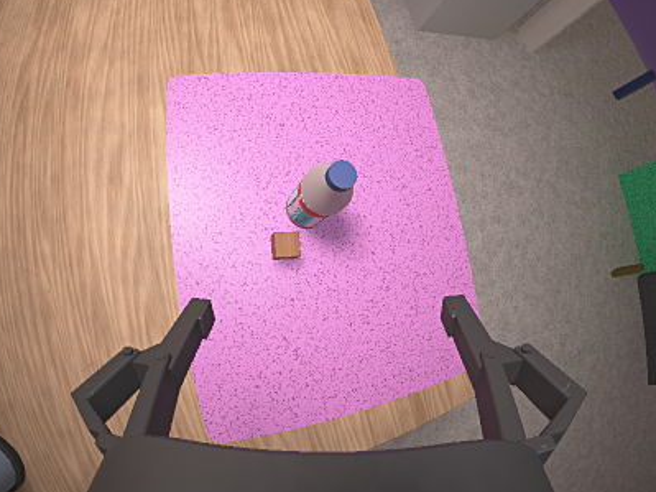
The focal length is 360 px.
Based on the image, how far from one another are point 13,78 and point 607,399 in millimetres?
2738

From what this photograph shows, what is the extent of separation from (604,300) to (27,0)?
8.524 ft

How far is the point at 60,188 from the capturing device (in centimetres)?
39.0

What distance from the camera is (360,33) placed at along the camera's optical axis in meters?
0.564

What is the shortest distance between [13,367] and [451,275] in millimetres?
661

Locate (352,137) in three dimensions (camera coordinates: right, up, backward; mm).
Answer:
(37, 165, -529)

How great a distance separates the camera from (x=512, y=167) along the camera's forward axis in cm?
152.0

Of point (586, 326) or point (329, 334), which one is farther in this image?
point (586, 326)

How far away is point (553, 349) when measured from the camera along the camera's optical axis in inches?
57.45

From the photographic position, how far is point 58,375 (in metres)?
0.361

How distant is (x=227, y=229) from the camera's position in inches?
17.98

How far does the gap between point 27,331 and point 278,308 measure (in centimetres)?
35.2

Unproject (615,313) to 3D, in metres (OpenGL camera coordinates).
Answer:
(1.710, -0.488, -1.669)

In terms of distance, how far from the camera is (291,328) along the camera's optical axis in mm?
466

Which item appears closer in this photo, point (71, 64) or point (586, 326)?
point (71, 64)

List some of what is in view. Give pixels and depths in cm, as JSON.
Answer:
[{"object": "cube", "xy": [285, 246], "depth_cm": 44.5}, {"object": "bottle", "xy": [321, 193], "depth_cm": 37.0}]

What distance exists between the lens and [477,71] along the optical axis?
5.095 feet
